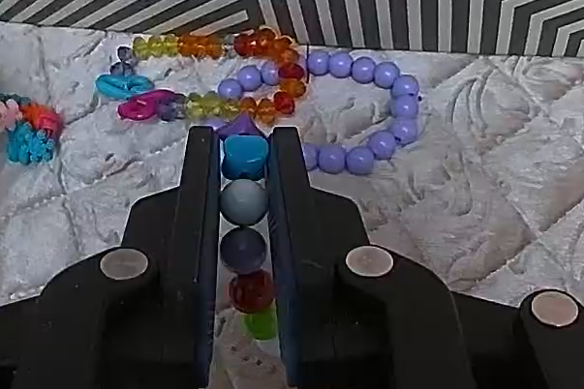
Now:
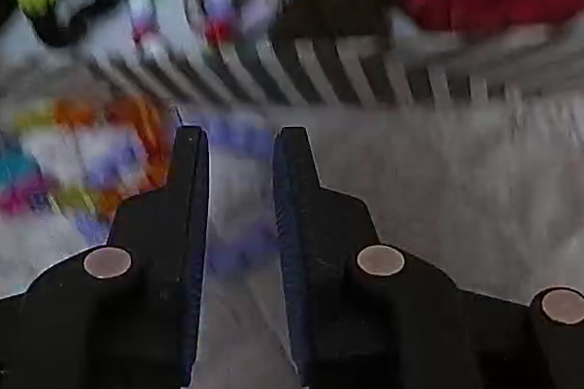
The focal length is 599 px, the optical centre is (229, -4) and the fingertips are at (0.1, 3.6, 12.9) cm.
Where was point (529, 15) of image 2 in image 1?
out of view
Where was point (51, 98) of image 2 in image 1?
[172, 31]
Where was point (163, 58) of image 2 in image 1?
out of view
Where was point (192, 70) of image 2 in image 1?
[313, 8]
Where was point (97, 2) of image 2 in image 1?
out of view
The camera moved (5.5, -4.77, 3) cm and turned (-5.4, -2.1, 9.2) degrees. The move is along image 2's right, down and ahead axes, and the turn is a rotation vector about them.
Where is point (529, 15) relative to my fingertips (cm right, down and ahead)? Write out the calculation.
Same point in image 1: out of view, so can't triangulate
Depth ≈ 14.8 cm
Right of the camera ≈ 8.1 cm
Down from the camera ≈ 0.5 cm
Offset = (right, down, depth) - fingertips = (8.1, 0.5, 14.8) - (0.1, 3.6, 12.9) = (8.0, -3.1, 1.9) cm
Between the fingers? no
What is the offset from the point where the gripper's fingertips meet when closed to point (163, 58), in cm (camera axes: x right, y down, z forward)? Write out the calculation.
Same point in image 1: out of view, so can't triangulate
Depth ≈ 17.3 cm
Right of the camera = (x - centre x) × depth / focal length = (163 - 229) × 17.3 / 599 = -1.9 cm
Down from the camera = (y - centre y) × depth / focal length = (58 - (-4)) × 17.3 / 599 = 1.8 cm
Offset = (right, down, depth) - fingertips = (-1.9, 1.8, 17.3) - (0.1, 3.6, 12.9) = (-2.0, -1.8, 4.4) cm
Between the fingers? no
